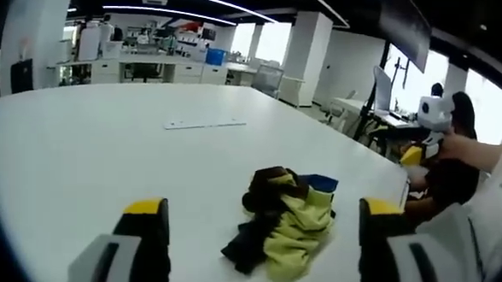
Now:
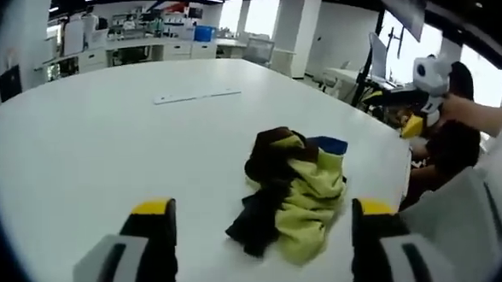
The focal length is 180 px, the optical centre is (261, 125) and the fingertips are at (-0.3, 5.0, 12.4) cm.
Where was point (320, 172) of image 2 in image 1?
[308, 207]
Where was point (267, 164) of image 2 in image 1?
[262, 197]
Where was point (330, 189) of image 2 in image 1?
[316, 223]
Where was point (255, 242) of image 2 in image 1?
[245, 262]
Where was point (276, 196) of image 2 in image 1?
[266, 226]
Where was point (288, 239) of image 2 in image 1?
[273, 262]
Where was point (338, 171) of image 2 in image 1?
[326, 207]
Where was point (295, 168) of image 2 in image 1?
[286, 203]
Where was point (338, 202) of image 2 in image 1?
[323, 234]
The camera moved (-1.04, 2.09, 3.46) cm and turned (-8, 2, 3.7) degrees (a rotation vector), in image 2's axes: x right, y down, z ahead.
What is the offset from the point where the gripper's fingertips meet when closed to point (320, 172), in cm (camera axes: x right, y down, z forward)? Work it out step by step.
In image 1: (308, 207)
Lens distortion: too large to triangulate
Depth ≈ 23.0 cm
Right of the camera ≈ 8.0 cm
Down from the camera ≈ 6.3 cm
Offset = (right, down, depth) − fingertips = (8.0, 6.3, 23.0) − (-0.3, 5.0, 12.4) = (8.3, 1.3, 10.6) cm
Would closing now pinch that exact spot? no
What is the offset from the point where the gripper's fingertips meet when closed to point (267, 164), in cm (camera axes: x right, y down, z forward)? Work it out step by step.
In image 1: (262, 197)
Lens distortion: small
With the camera's turn undone = (262, 197) rotated by (8, -2, -3.7) degrees = (259, 169)
Shift in x = 259 − 267 = -8 px, too small to triangulate
Depth ≈ 23.8 cm
Right of the camera = (x − centre x) × depth ÷ focal length = (267 − 261) × 23.8 ÷ 180 = 0.8 cm
Down from the camera = (y − centre y) × depth ÷ focal length = (164 − 125) × 23.8 ÷ 180 = 5.2 cm
Offset = (right, down, depth) − fingertips = (0.8, 5.2, 23.8) − (-0.3, 5.0, 12.4) = (1.1, 0.2, 11.4) cm
Would closing now pinch that exact spot? no
